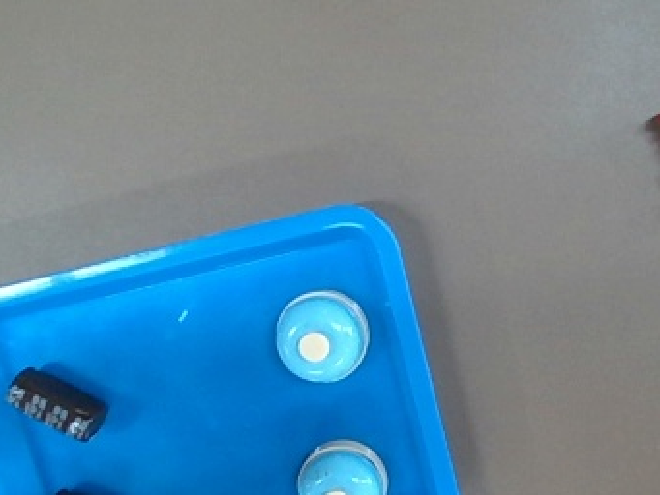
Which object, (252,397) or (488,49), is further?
(252,397)

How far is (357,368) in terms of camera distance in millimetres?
513

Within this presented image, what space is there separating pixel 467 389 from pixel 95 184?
0.970ft

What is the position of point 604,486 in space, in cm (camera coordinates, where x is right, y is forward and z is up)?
(19.8, 50.6, -17.3)

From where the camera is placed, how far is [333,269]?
0.528 meters

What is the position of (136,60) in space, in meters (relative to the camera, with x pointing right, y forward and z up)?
(-0.127, 0.543, 0.123)

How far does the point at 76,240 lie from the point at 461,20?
30.6 cm

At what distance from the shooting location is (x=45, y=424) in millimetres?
576

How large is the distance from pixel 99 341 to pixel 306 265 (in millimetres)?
162

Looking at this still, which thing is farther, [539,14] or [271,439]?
[271,439]

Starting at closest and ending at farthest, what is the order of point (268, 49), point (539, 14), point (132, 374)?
point (539, 14) < point (268, 49) < point (132, 374)

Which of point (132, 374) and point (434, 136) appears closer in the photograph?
point (434, 136)

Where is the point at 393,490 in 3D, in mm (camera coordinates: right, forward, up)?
(46, 535, -178)

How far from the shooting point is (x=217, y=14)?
1.740 ft

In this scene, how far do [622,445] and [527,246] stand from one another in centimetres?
16.0

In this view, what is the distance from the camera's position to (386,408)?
0.529 m

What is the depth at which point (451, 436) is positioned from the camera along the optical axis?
0.525m

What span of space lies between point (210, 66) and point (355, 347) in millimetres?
212

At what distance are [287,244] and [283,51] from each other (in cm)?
12.8

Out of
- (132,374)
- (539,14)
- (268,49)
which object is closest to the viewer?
(539,14)

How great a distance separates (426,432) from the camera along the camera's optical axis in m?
0.496

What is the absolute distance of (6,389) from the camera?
0.576 metres

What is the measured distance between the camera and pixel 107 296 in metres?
0.560
